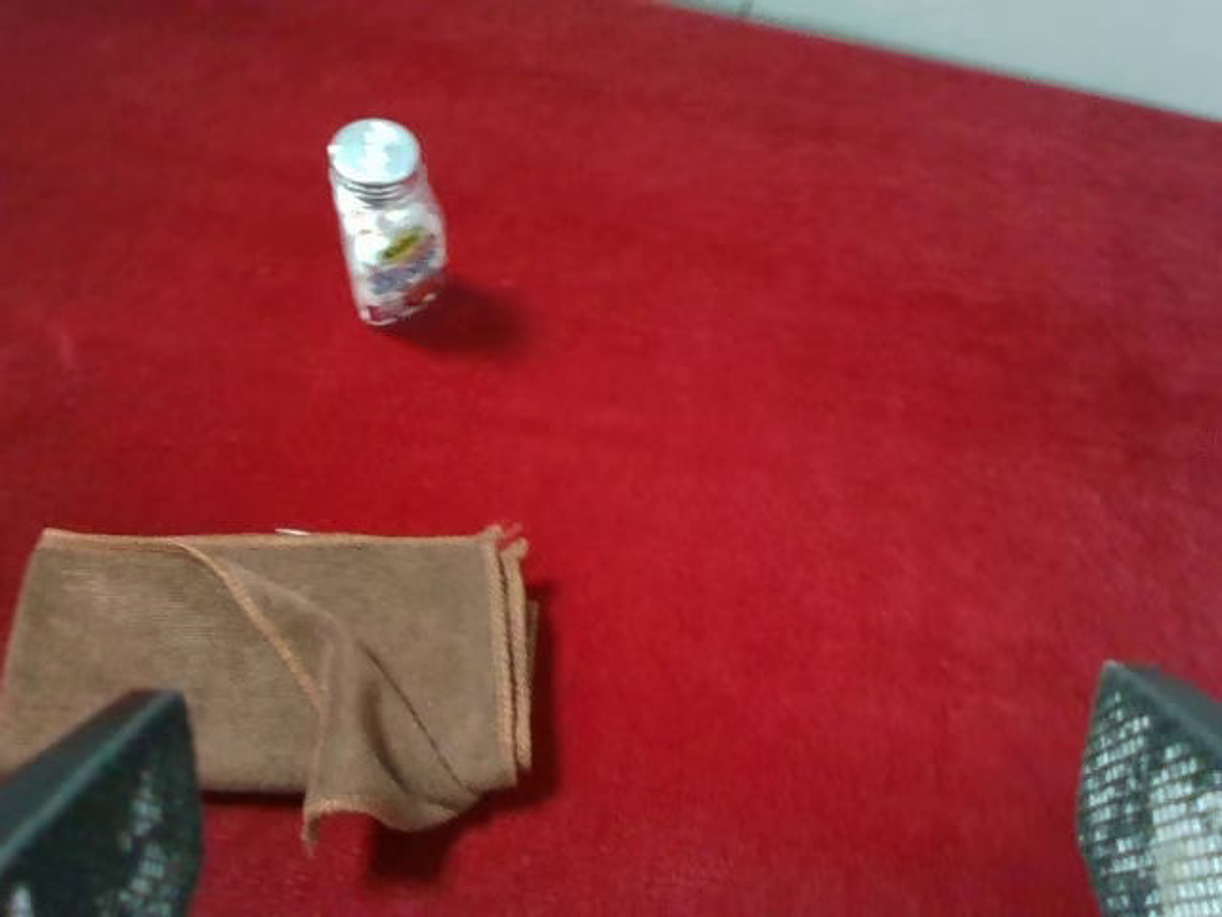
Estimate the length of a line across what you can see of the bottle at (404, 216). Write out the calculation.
Real size ≈ 3.9 cm
Opposite edges: (341, 228), (439, 210)
Apparent size = √((439 - 341)² + (228 - 210)²) = 100 px
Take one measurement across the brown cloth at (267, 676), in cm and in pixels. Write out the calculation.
Real size ≈ 9.1 cm
Opposite edges: (266, 535), (268, 791)
Apparent size = √((268 - 266)² + (791 - 535)²) = 256 px
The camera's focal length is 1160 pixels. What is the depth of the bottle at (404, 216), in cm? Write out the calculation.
Depth = focal length · real size / apparent size = 1160 · 3.9 / 100 = 45.2 cm
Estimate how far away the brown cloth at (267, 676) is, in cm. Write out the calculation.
Depth = focal length · real size / apparent size = 1160 · 9.1 / 256 = 41.2 cm
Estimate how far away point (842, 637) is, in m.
0.452
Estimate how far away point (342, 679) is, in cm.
38.2
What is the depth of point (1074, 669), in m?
0.457
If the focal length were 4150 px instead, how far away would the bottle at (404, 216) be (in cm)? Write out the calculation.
Depth = focal length · real size / apparent size = 4150 · 3.9 / 100 = 161.8 cm
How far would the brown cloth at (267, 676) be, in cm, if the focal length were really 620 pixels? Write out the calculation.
Depth = focal length · real size / apparent size = 620 · 9.1 / 256 = 22.0 cm
